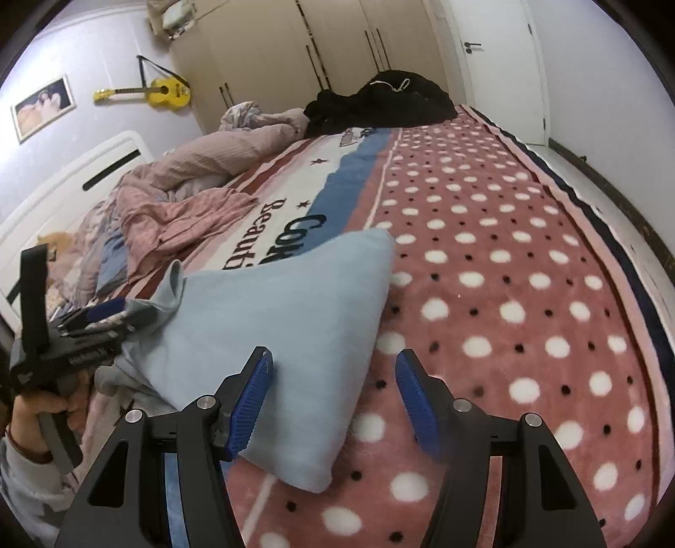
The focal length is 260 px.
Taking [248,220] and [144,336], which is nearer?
[144,336]

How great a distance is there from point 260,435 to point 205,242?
1.343 feet

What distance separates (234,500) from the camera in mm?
113

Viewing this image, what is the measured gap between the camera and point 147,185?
25.60 inches

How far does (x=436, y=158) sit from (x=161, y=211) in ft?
1.822

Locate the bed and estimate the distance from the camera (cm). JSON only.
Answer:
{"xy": [527, 261], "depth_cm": 17.1}

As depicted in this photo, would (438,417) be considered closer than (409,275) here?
Yes

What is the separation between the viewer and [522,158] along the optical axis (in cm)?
33.0

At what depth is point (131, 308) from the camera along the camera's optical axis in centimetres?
18.9

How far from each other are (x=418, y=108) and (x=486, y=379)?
788 mm

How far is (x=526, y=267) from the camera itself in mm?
167

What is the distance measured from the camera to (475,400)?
0.393 ft

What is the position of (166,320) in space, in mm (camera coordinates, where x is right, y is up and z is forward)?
(-163, -33, 218)

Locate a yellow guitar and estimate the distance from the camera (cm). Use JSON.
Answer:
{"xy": [164, 93], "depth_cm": 136.7}

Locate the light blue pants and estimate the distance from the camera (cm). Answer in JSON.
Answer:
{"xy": [287, 337], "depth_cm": 14.5}

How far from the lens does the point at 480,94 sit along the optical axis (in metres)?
1.540

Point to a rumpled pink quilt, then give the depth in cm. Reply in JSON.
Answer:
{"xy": [190, 219], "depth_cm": 47.0}

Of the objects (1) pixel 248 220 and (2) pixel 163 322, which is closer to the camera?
(2) pixel 163 322

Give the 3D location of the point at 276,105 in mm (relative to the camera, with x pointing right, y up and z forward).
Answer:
(-417, 1393, 1611)

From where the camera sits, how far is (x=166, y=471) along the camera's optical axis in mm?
132

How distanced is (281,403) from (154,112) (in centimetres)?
240.7
